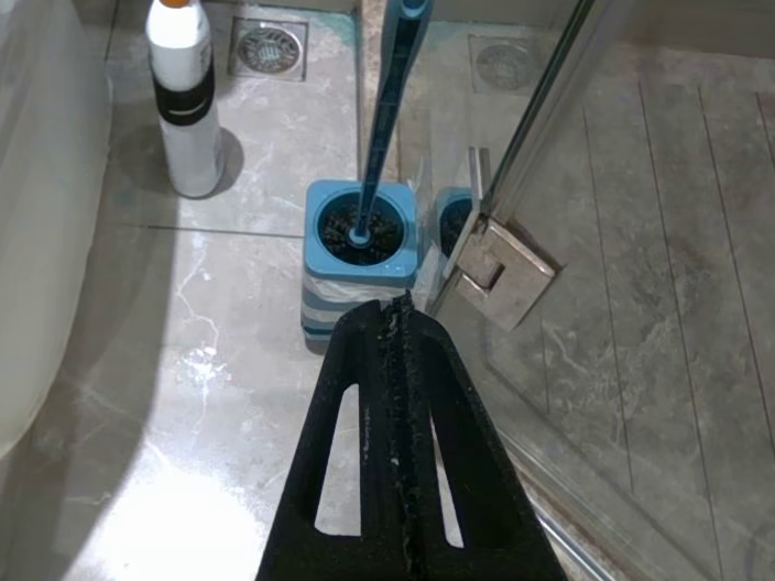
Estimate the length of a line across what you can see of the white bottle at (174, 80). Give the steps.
Actual size ≈ 5.7 cm
Endpoints: (154, 84), (213, 75)
Apparent size = √((213 - 154)² + (84 - 75)²) = 60 px
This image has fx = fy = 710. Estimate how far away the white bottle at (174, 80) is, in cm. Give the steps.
Distance from the camera = focal length × actual size / apparent size = 710 × 5.7 / 60 = 67.5 cm
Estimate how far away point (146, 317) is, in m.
0.770
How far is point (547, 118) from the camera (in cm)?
36.8
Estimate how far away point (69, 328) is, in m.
0.762
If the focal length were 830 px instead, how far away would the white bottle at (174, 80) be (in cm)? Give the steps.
Distance from the camera = focal length × actual size / apparent size = 830 × 5.7 / 60 = 78.8 cm
